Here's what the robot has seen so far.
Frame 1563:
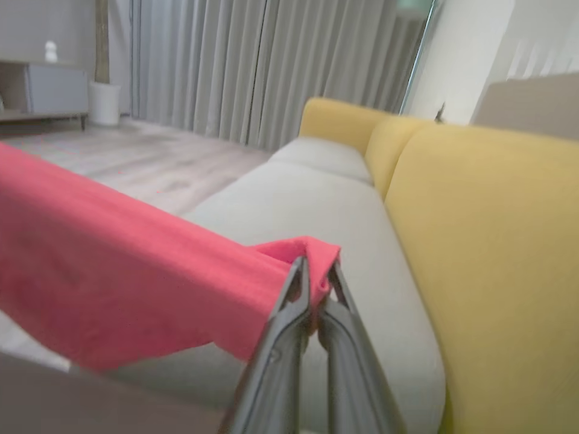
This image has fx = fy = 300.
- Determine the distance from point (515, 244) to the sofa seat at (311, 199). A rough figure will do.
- 0.6 m
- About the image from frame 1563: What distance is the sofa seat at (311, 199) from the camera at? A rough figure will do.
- 0.9 m
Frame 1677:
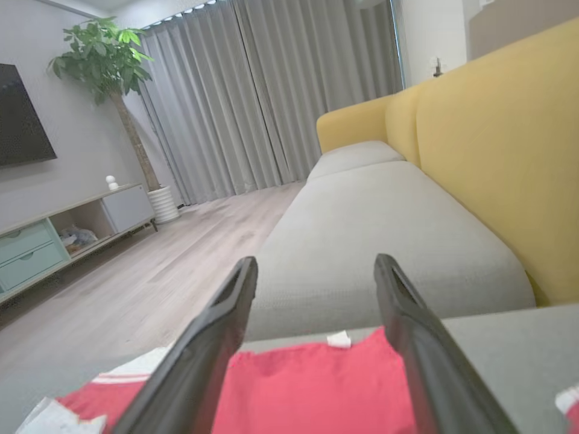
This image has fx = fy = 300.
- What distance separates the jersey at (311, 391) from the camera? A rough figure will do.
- 0.3 m
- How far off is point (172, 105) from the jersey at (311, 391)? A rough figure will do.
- 4.0 m
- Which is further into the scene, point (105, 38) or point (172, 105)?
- point (172, 105)
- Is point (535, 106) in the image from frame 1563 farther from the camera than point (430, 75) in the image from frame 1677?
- no
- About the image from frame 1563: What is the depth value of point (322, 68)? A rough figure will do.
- 3.2 m
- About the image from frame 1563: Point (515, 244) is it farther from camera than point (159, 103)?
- no
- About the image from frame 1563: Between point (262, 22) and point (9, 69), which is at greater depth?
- point (262, 22)
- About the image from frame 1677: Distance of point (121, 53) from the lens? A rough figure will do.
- 2.9 m
